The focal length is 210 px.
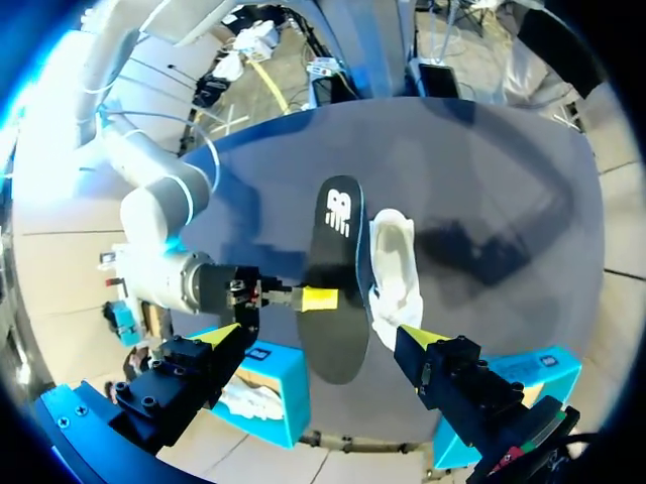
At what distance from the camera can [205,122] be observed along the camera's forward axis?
1.68m

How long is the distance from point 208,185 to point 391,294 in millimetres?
389

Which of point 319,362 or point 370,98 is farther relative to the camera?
point 370,98

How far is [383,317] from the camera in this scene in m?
0.38

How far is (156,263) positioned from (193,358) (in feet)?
0.92

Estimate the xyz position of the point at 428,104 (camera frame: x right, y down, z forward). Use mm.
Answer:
(262, -348, 386)

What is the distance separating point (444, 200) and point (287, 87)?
163.2 centimetres

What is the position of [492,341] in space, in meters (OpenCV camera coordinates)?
(0.412, 0.228, 0.352)

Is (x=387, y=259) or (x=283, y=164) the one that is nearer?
(x=387, y=259)

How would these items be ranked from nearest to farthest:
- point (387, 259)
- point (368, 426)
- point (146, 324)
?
1. point (387, 259)
2. point (368, 426)
3. point (146, 324)

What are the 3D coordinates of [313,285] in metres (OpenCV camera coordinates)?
(-0.009, 0.046, 0.250)

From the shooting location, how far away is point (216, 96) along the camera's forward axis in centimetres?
159.9

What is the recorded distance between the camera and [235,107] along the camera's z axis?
154.6 cm

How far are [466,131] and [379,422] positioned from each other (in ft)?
2.66

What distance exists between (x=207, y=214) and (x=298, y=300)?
0.55 m

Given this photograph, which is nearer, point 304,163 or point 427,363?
point 427,363

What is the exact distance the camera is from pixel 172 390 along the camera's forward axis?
0.143 ft

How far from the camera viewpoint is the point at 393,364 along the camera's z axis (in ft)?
1.45

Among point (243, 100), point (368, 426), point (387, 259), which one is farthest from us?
point (243, 100)

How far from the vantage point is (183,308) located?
250mm

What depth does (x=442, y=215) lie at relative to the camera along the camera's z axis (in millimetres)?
398

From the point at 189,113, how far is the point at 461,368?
2620 mm

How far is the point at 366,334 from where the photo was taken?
0.22m
